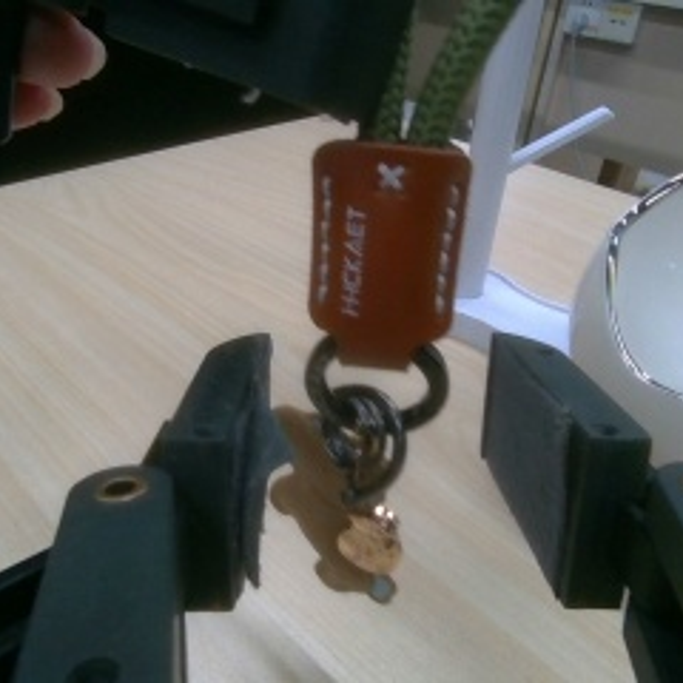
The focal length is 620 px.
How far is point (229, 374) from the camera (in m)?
0.088
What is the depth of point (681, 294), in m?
0.238
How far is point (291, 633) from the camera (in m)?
0.187
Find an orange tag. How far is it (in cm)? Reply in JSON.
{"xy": [388, 192], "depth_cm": 9.0}
